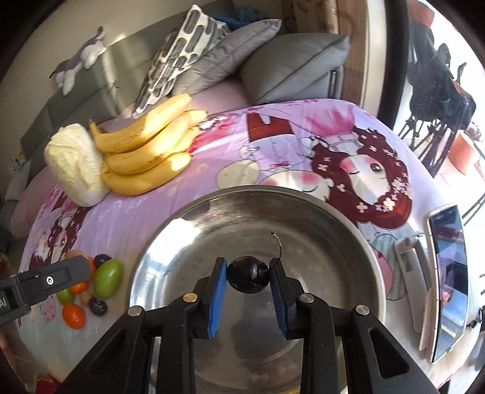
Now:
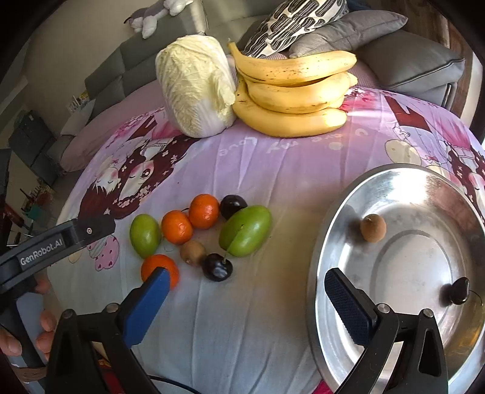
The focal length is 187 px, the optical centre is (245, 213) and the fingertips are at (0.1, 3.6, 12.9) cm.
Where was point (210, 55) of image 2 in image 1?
[73, 145]
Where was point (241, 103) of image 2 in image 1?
[106, 174]
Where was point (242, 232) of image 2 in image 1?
[99, 281]
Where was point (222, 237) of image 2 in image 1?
[94, 286]
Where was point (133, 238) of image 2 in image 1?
[56, 294]
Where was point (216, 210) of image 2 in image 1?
[92, 267]
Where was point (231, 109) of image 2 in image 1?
[102, 181]
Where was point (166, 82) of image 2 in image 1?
[53, 172]
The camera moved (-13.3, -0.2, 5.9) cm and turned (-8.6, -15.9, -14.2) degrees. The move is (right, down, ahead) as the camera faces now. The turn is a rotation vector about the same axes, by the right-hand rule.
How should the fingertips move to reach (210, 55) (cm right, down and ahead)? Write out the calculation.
Same point in image 1: (73, 145)
Lens distortion: too large to triangulate
Depth by eye ≈ 16.0 cm
Right of the camera ≈ -4.3 cm
Down from the camera ≈ -19.0 cm
From the fingertips = (right, down, depth) − fingertips = (-4.3, -19.0, 16.0) − (0.1, 3.6, 12.9) = (-4.4, -22.6, 3.1) cm
Between the fingers? no
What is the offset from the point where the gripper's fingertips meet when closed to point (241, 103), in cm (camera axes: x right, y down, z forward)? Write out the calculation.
Same point in image 1: (106, 174)
Lens distortion: too large to triangulate
Depth by eye ≈ 23.1 cm
Right of the camera ≈ -0.6 cm
Down from the camera ≈ -15.7 cm
From the fingertips = (right, down, depth) − fingertips = (-0.6, -15.7, 23.1) − (0.1, 3.6, 12.9) = (-0.7, -19.3, 10.2) cm
Between the fingers? no
